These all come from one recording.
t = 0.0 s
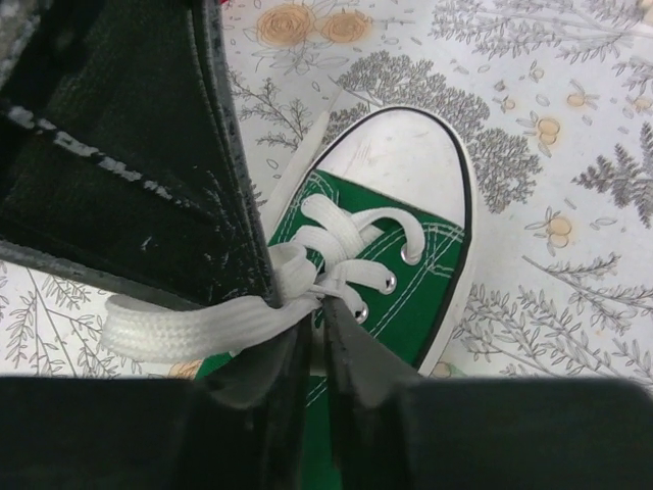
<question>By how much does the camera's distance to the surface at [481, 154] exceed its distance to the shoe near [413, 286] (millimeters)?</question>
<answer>60</answer>
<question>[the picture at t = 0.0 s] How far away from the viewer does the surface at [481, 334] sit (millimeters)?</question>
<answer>204</answer>
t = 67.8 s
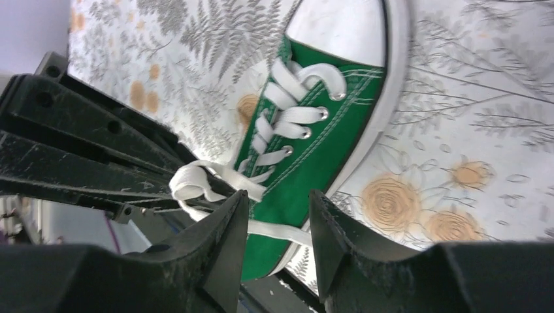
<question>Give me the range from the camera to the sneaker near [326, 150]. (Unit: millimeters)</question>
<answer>191</answer>
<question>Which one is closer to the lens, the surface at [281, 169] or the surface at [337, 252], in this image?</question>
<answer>surface at [337, 252]</answer>
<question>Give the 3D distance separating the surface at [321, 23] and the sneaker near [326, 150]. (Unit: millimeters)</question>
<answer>79</answer>
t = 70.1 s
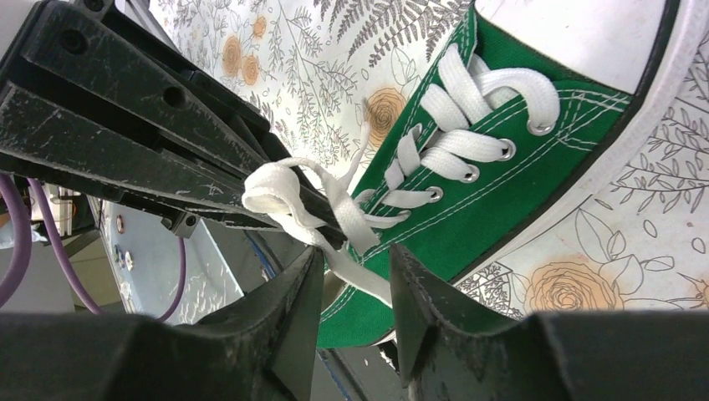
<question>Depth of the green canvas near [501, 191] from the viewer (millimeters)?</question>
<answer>154</answer>
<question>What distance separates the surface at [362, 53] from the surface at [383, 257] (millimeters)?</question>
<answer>143</answer>
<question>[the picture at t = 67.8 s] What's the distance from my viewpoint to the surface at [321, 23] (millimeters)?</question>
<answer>171</answer>
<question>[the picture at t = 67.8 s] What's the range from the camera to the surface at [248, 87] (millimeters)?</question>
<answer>269</answer>
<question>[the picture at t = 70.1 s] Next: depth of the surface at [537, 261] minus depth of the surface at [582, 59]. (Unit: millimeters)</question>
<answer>56</answer>
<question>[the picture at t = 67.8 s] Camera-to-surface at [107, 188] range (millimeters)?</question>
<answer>156</answer>
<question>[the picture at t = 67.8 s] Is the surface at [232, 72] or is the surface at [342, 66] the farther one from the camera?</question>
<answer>surface at [232, 72]</answer>
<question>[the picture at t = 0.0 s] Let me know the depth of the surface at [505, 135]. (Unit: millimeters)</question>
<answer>243</answer>
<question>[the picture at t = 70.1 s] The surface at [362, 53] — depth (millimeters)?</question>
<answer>245</answer>
